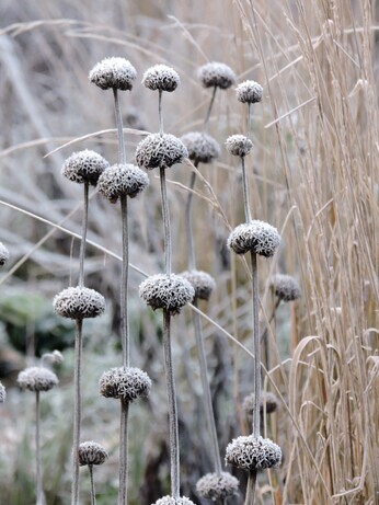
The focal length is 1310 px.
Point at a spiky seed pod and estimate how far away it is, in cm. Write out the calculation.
Pixel: (253, 454)
Edges: (227, 451), (280, 455)
Apparent size = √((280 − 227)² + (455 − 451)²) = 53 px
True size ≈ 4.0 cm
Depth = focal length × true size / apparent size = 1310 × 4.0 / 53 = 98.9 cm
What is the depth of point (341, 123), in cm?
109.9
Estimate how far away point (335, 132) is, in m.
1.11
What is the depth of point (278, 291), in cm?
126.8
